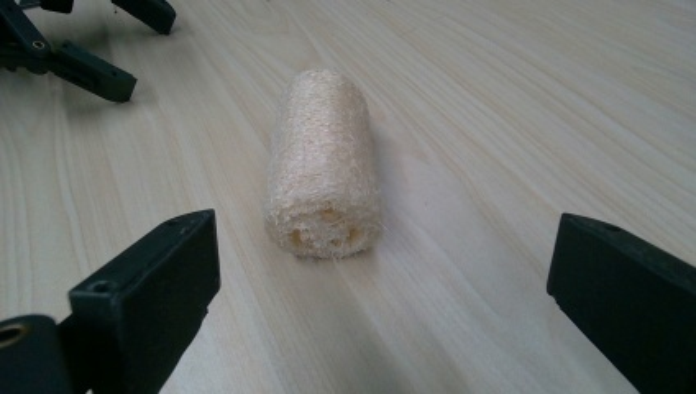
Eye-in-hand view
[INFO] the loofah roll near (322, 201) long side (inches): 3.4
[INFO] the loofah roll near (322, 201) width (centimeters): 4.3
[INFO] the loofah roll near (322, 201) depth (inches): 5.1
